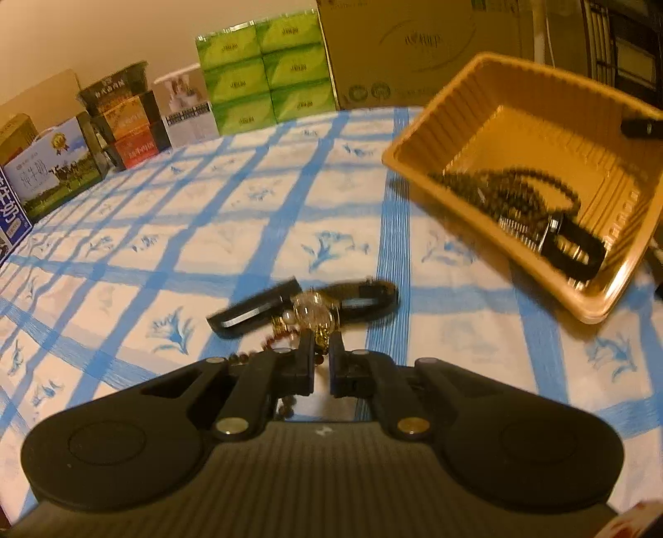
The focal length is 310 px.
how about the point at (x=126, y=54), is it farther than 20in from the camera
Write 1 for yes and 0 for no. -> 1
Is the black strap at (x=366, y=303) located more distant from the camera compared to the blue-checked cloth at (x=232, y=215)? Write 1 for yes and 0 for no. -> 0
What is the distance between the camera and the orange tray at (x=476, y=103)? Roughly is fine. -> 12in.
what is distance of the point at (x=416, y=331) to the camera
Roughly is fine. -> 8in.
Given the point at (x=337, y=174) and the point at (x=393, y=156), return the one farther from the camera. -> The point at (x=337, y=174).
Distance, the orange tray at (x=476, y=103) to the black strap at (x=366, y=303)? Roughly is fine. -> 11in.
